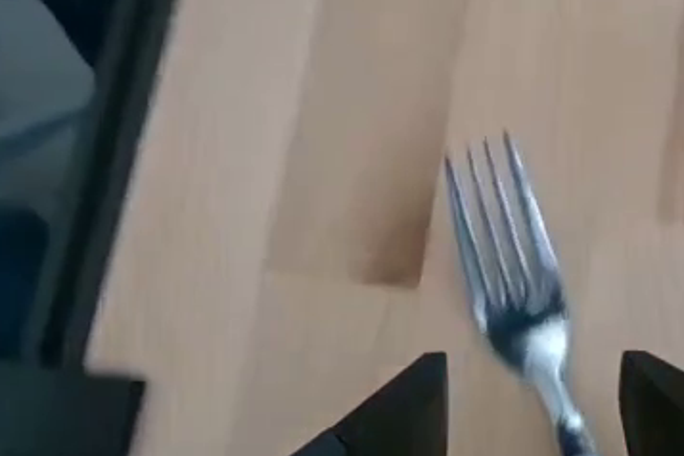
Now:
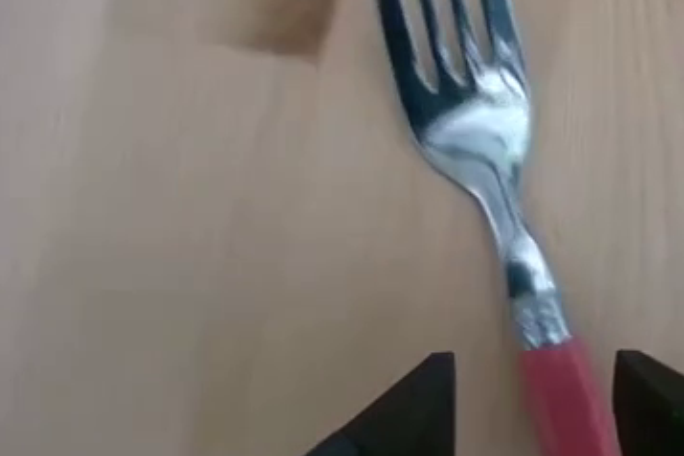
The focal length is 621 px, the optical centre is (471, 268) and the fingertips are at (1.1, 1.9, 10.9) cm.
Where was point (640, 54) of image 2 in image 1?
[644, 272]
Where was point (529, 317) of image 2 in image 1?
out of view
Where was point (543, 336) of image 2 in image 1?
out of view
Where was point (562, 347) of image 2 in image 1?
out of view
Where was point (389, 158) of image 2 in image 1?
[468, 356]
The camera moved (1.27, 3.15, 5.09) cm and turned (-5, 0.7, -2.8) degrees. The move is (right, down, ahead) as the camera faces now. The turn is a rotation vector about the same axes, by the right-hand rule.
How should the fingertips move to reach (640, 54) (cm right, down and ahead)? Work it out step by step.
In image 1: (644, 272)
Lens distortion: small
Without the rotation = (644, 272) rotated by (5, -0.7, 2.8) degrees = (637, 226)
Disparity in y = 226 − 54 = 172 px
Pixels from centre = 226 − 268 = -42 px
Depth = (focal length × move down − pixels from centre × move ahead) ÷ disparity = (621 × 3.15 − (-42) × 5.09) ÷ 172 = (1956.15 − (-213.78)) ÷ 172 = 2169.93 ÷ 172 = 12.6 cm
Right of the camera = (x − centre x) × depth ÷ focal length = (640 − 471) × 12.6 ÷ 621 = 3.4 cm
Down from the camera = (y − centre y) × depth ÷ focal length = (54 − 268) × 12.6 ÷ 621 = -4.3 cm
Offset = (right, down, depth) − fingertips = (3.4, -4.3, 12.6) − (1.1, 1.9, 10.9) = (2.3, -6.2, 1.7) cm
Between the fingers? no
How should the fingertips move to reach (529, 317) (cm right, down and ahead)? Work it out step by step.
In image 1: out of view, so can't triangulate
Estimated depth ≈ 11.7 cm
Right of the camera = (x − centre x) × depth ÷ focal length = (529 − 471) × 11.7 ÷ 621 = 1.1 cm
Down from the camera = (y − centre y) × depth ÷ focal length = (317 − 268) × 11.7 ÷ 621 = 0.9 cm
Offset = (right, down, depth) − fingertips = (1.1, 0.9, 11.7) − (1.1, 1.9, 10.9) = (0.0, -1.0, 0.8) cm
Between the fingers? maybe
